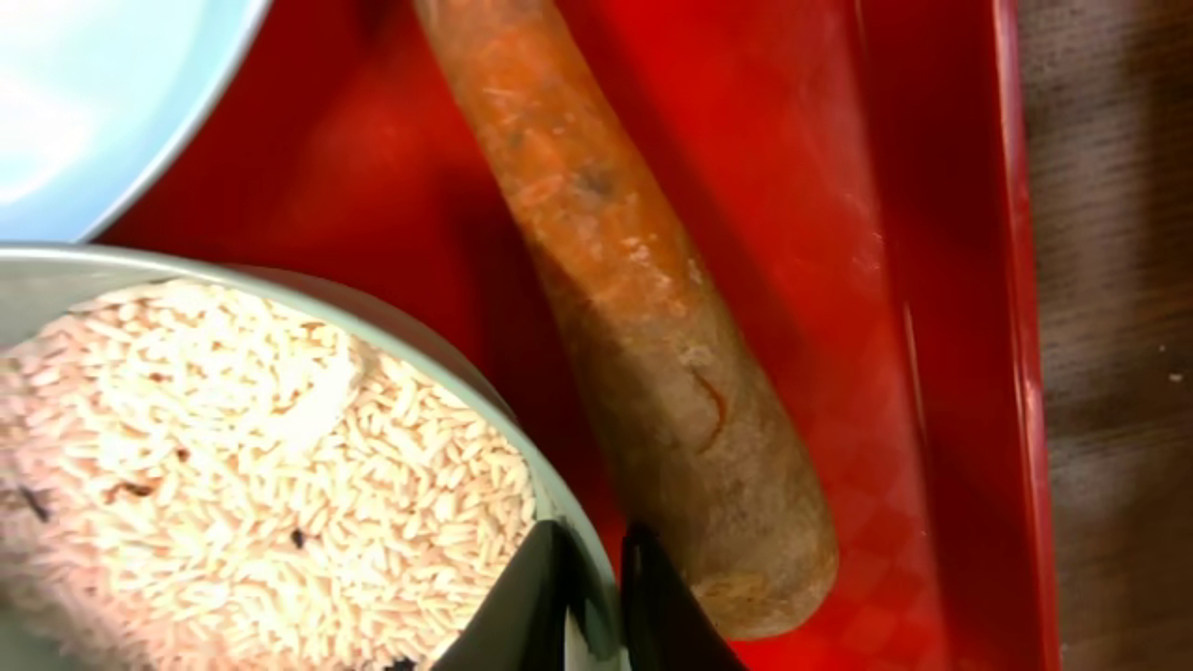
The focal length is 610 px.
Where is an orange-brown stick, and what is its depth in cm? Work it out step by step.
Position in the image: (705, 455)
Edges: (563, 335), (702, 263)
Apparent span = sqrt((702 - 563)^2 + (335 - 263)^2) = 157 px
Actual span ≈ 2.3 cm
Distance = focal length * actual span / apparent span = 610 * 2.3 / 157 = 8.9 cm
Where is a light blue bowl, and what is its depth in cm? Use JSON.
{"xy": [118, 66], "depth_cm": 8.7}
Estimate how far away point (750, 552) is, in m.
0.091
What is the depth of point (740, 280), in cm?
11.2
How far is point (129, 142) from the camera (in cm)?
9.0
